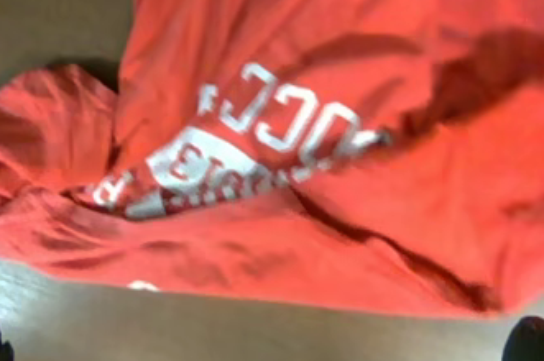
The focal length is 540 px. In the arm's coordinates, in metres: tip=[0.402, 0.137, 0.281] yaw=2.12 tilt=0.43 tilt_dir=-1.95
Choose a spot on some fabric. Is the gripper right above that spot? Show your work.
Fabric: at (350, 150)
Going straight down, the gripper lands at: (362, 168)
Error right in the picture ≈ -0.010 m
Error up in the picture ≈ 0.011 m
Picture right, in the arm's axes = (cos(yaw), sin(yaw)) = (cos(2.12), sin(2.12)) = (-0.522, 0.853)
Picture up, in the arm's axes = (-sin(yaw), cos(yaw)) = (-0.853, -0.522)
Move = error right · picture right + error up · picture up = -0.010 · (-0.522, 0.853) + 0.011 · (-0.853, -0.522) = (-0.004, -0.014) m
New position = tip + move = (0.402, 0.137) + (-0.004, -0.014) = (0.398, 0.123) m
Length of the move = √((-0.004)² + (-0.014)²) = 0.015 m
Lined up (within 0.02 m)? 0.015 < 0.02, so yes
